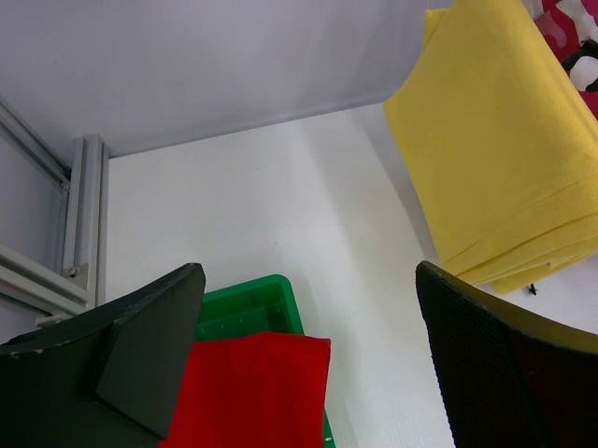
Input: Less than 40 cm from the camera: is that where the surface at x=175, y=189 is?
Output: no
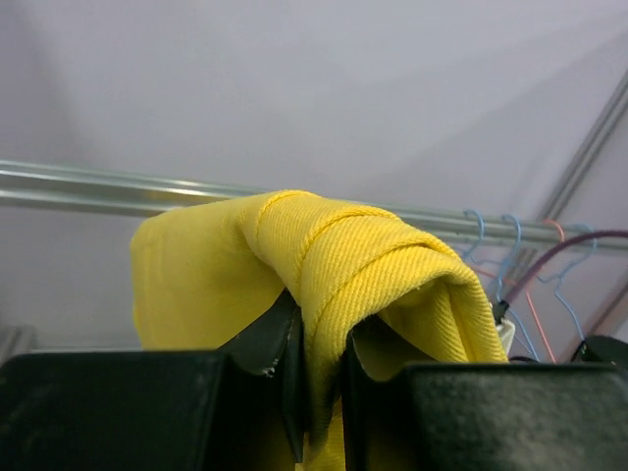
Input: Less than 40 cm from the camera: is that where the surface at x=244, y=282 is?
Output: yes
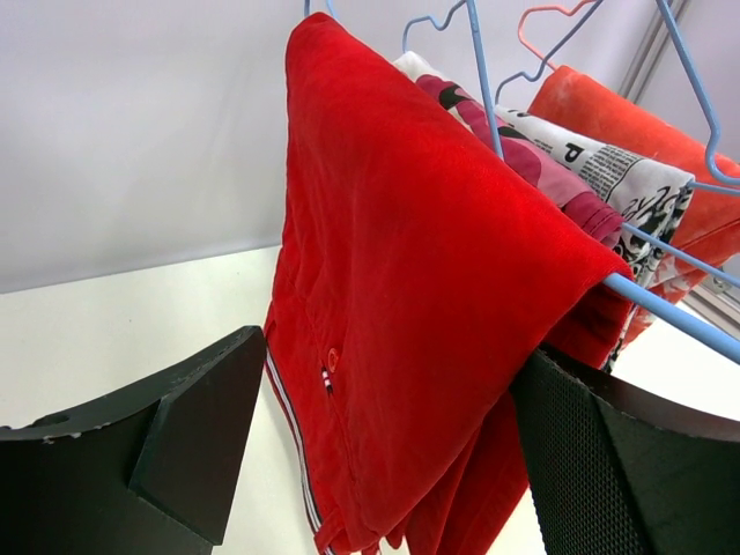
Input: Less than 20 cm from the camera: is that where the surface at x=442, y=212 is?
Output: yes
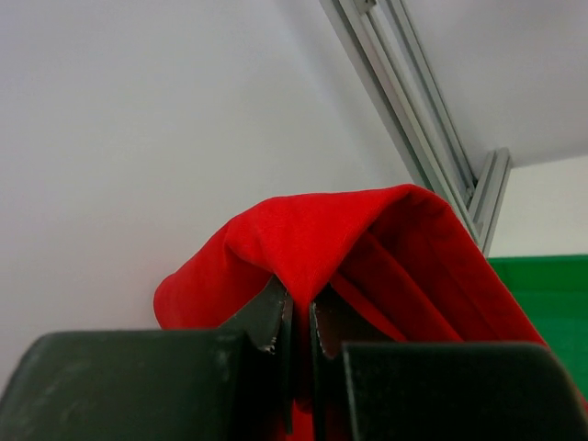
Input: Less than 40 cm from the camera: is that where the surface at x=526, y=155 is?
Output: no
